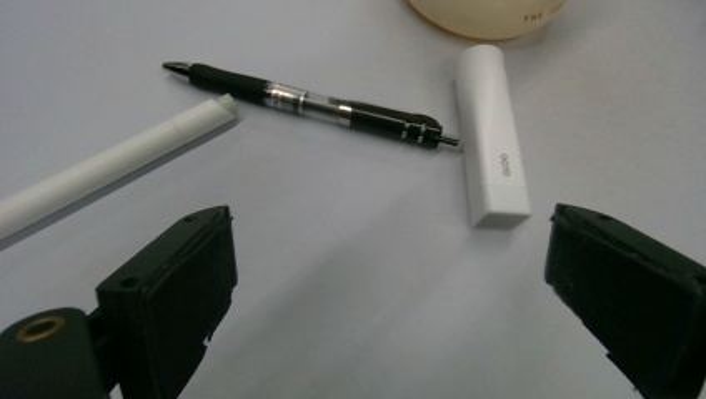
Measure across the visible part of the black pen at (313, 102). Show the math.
Real span ≈ 14.8 cm
Endpoints: (163, 64), (459, 140)
Span in the image = √((459 - 163)² + (140 - 64)²) = 306 px
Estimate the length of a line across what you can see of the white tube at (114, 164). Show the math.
Real span ≈ 1.2 cm
Endpoints: (107, 149), (120, 176)
Span in the image = √((120 - 107)² + (176 - 149)²) = 30 px
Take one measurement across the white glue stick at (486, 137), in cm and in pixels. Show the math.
Real span ≈ 2.2 cm
Endpoints: (463, 140), (514, 134)
Span in the image = √((514 - 463)² + (140 - 134)²) = 51 px
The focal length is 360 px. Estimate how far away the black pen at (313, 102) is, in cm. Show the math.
Depth = focal length × real span / span in the image = 360 × 14.8 / 306 = 17.4 cm
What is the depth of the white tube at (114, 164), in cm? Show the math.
Depth = focal length × real span / span in the image = 360 × 1.2 / 30 = 14.4 cm
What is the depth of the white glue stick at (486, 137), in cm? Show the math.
Depth = focal length × real span / span in the image = 360 × 2.2 / 51 = 15.5 cm
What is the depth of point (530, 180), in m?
0.172
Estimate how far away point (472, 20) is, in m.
0.193
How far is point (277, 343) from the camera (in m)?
0.133
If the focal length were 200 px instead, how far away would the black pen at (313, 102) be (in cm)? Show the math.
Depth = focal length × real span / span in the image = 200 × 14.8 / 306 = 9.7 cm
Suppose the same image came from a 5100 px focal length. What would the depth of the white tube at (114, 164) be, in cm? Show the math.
Depth = focal length × real span / span in the image = 5100 × 1.2 / 30 = 204.0 cm
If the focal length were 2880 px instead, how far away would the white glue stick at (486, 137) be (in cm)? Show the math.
Depth = focal length × real span / span in the image = 2880 × 2.2 / 51 = 124.2 cm
